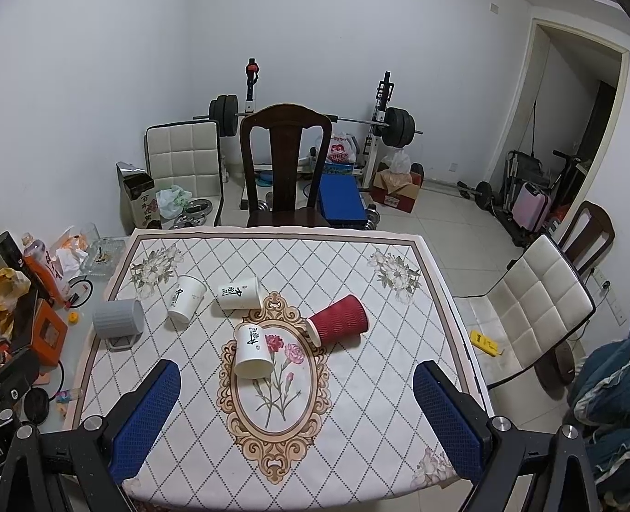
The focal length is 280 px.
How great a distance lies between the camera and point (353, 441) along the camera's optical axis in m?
0.436

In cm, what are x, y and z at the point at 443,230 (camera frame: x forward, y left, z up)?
(229.7, -112.3, 24.1)

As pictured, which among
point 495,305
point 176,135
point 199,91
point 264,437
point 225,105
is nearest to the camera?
point 264,437

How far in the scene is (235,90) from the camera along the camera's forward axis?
196.8 cm

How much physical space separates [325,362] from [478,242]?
2.283 metres

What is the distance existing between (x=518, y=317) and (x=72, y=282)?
1.612 metres

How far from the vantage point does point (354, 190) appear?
203.7cm

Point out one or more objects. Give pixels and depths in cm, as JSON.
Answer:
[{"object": "loop handle", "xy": [119, 346], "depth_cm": 50.0}]

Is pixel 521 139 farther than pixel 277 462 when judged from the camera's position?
Yes

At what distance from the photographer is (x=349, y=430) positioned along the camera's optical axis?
45.1cm

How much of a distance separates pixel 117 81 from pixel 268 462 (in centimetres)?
146.9

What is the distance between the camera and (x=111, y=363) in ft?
1.530

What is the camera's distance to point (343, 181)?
6.757ft

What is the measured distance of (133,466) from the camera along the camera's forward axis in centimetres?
5.9

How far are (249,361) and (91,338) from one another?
41.1cm

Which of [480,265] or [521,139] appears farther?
[521,139]

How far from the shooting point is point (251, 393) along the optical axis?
0.484m

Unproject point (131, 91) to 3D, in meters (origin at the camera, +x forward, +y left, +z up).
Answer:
(1.003, 0.866, 0.839)
